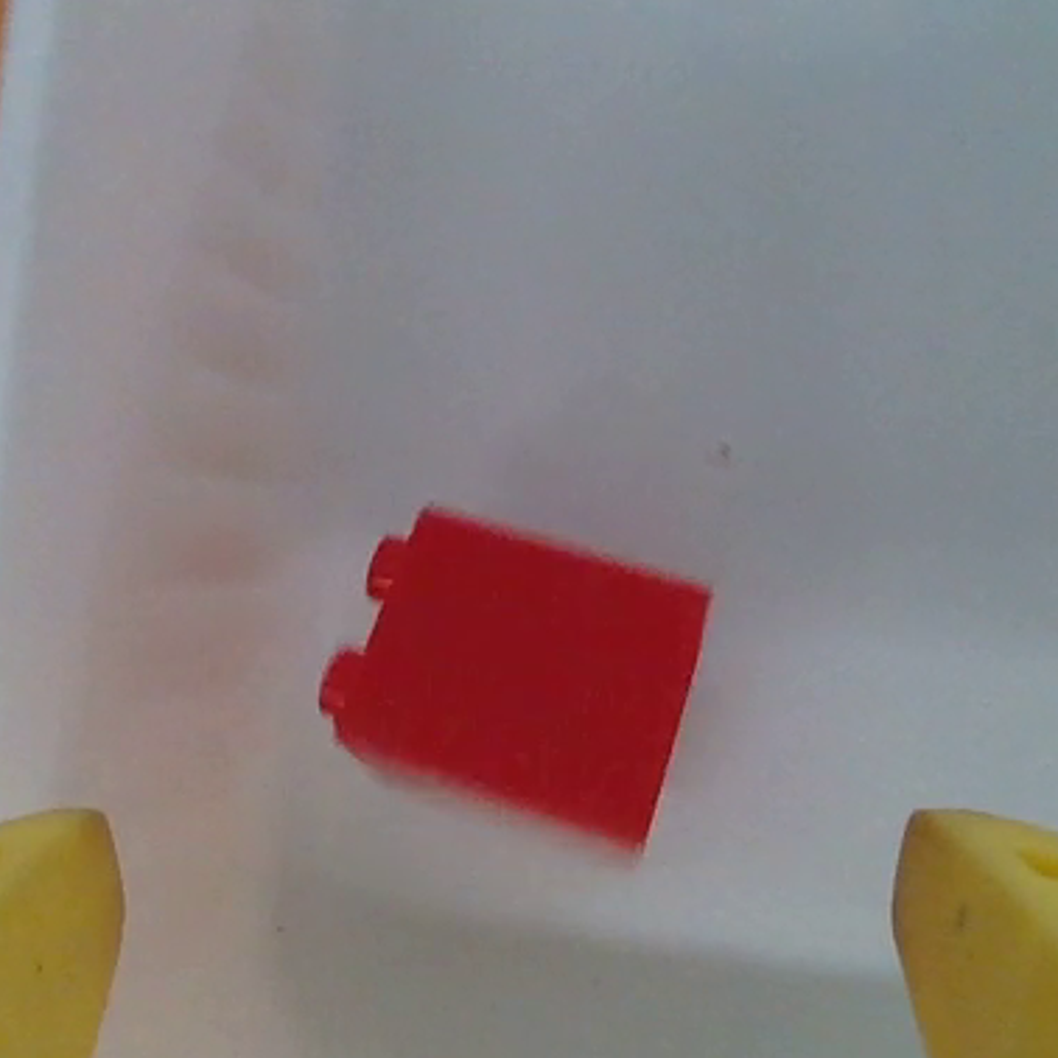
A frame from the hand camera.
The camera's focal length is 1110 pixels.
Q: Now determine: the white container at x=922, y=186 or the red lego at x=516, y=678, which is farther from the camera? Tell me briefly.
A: I'd go with the white container.
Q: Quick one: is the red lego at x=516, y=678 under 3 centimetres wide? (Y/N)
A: N
